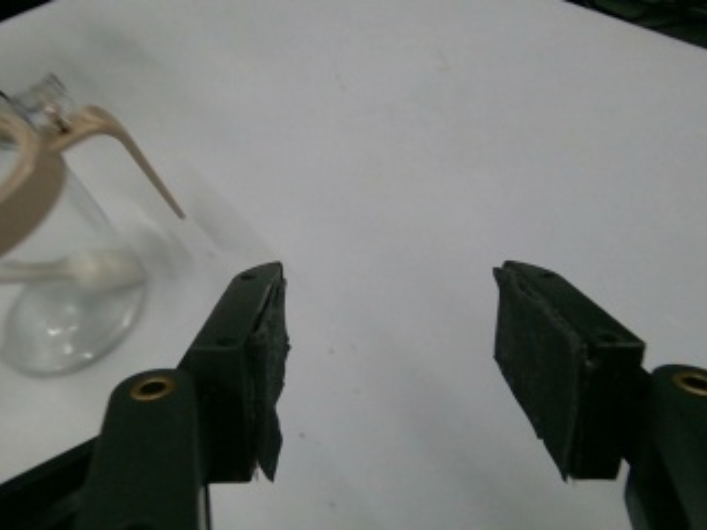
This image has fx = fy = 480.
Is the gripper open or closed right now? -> The gripper is open.
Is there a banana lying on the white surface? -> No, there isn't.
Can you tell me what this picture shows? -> Two black gripper fingers reach over a white surface, with a clear container that has a beige rim and handle at the left edge.
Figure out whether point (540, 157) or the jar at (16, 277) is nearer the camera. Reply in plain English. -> The jar at (16, 277) is nearer.
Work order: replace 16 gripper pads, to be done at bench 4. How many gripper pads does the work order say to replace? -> 16 gripper pads
